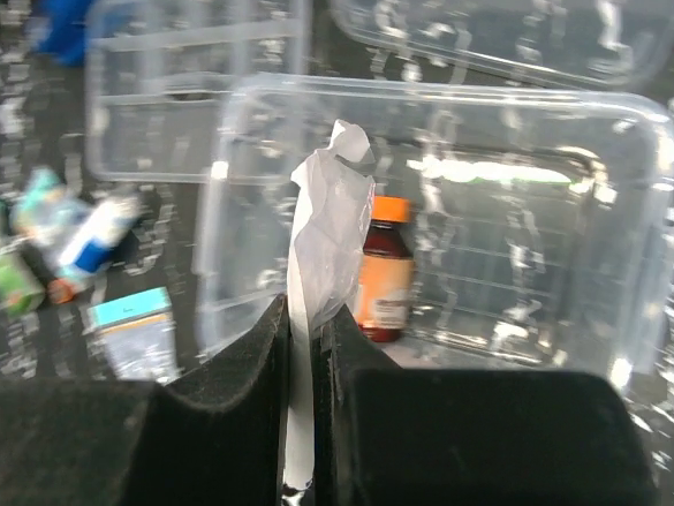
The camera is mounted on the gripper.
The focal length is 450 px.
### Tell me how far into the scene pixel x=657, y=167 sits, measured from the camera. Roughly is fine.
18 centimeters, roughly.

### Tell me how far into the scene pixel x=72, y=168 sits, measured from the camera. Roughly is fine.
45 centimeters, roughly.

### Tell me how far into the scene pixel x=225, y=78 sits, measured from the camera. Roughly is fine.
38 centimeters, roughly.

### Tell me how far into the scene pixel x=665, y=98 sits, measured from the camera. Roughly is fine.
28 centimeters, roughly.

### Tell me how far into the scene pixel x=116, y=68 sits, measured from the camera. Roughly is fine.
42 centimeters, roughly.

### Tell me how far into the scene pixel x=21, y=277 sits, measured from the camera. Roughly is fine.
46 centimeters, roughly.

